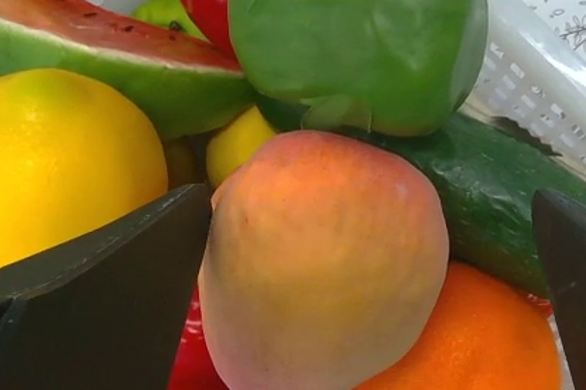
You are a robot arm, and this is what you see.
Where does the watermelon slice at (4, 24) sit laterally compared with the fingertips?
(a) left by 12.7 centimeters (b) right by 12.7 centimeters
a
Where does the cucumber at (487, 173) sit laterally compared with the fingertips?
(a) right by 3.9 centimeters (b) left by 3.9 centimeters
a
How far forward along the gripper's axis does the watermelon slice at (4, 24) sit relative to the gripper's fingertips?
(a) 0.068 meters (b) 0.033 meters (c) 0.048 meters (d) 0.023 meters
a
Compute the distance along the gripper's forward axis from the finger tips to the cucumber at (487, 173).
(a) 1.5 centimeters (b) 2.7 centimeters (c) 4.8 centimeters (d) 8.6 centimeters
b
